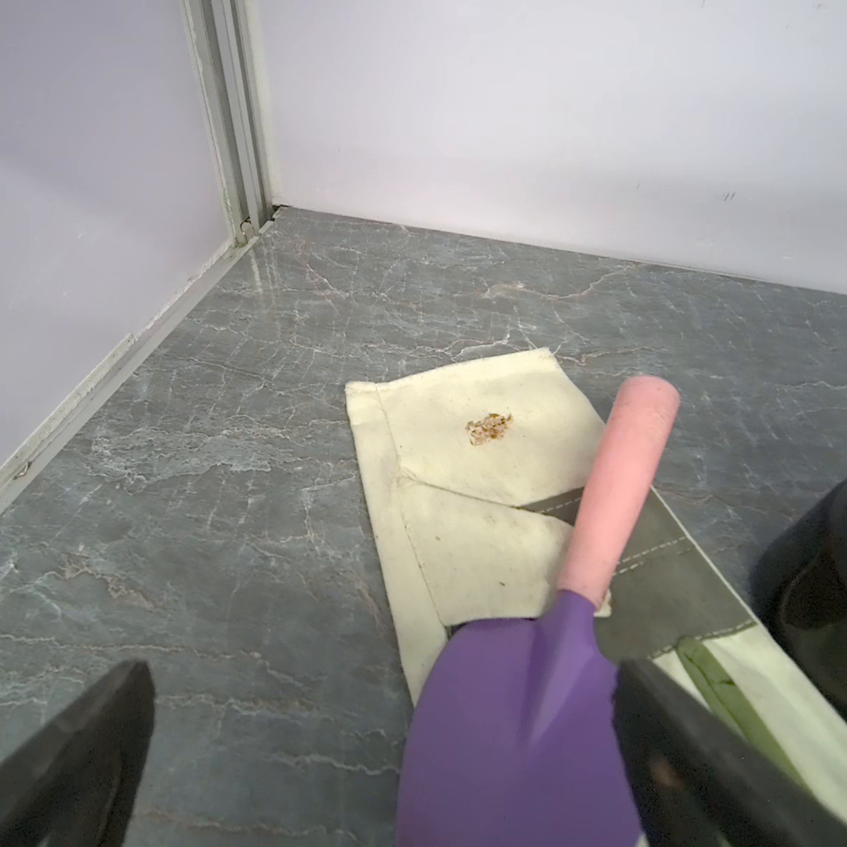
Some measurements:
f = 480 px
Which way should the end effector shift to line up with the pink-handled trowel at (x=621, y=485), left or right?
Right

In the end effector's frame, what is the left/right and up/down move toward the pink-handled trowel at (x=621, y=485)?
0.101 m to the right, then 0.023 m down

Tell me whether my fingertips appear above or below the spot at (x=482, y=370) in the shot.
Below

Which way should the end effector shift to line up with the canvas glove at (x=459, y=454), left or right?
Right

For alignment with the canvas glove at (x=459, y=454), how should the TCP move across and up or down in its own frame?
0.042 m to the right, then 0.032 m down

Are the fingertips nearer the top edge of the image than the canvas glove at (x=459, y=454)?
No

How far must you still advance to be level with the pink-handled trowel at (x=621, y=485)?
Approximately 0.099 m

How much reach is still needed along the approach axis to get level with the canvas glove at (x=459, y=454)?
Approximately 0.136 m

